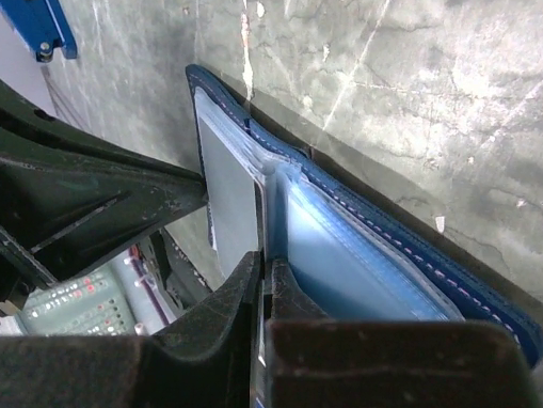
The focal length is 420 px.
what depth is the spot at pixel (253, 138) at
Answer in millimeters.
140
Which one's nearer, the spot at pixel (361, 307) or the spot at pixel (492, 262)?
spot at pixel (492, 262)
How far is the spot at pixel (24, 326) from the spot at pixel (382, 300), in millimeters?
789
Please report the distance between the lens and the spot at pixel (24, 326). Answer in millimeters.
724
What is the distance between the camera and the spot at pixel (382, 300), in millimeters?
107
The spot at pixel (77, 110) — depth, in millimeters?
492
depth from camera for the spot at pixel (318, 223)
Answer in millimeters.
122
